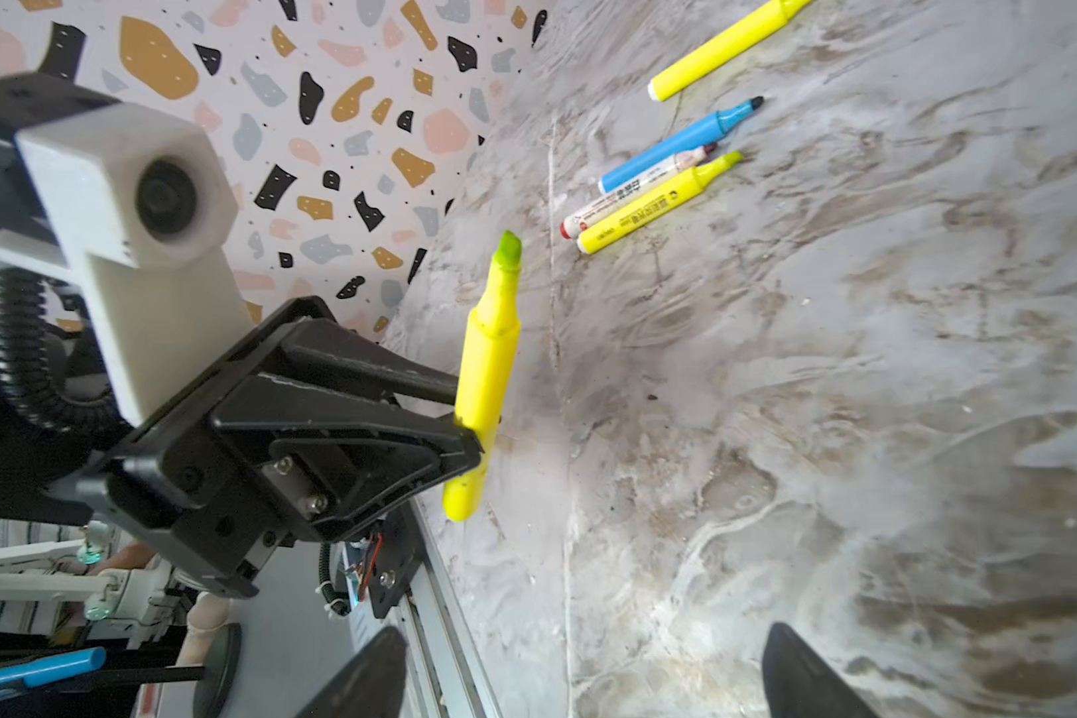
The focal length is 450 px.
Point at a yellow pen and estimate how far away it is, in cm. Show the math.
Pixel: (694, 180)
Edge pixels: (578, 245), (741, 155)
Apparent span = √((741 − 578)² + (245 − 155)²) = 186 px
Real span ≈ 12.0 cm
Distance = focal length × real span / apparent span = 450 × 12.0 / 186 = 29.0 cm
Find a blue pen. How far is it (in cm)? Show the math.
Pixel: (720, 122)
Edge pixels: (600, 187), (762, 102)
Apparent span = √((762 − 600)² + (187 − 102)²) = 183 px
Real span ≈ 11.6 cm
Distance = focal length × real span / apparent span = 450 × 11.6 / 183 = 28.5 cm
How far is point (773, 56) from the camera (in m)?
0.274
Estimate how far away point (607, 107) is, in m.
0.390
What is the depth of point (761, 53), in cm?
28.1
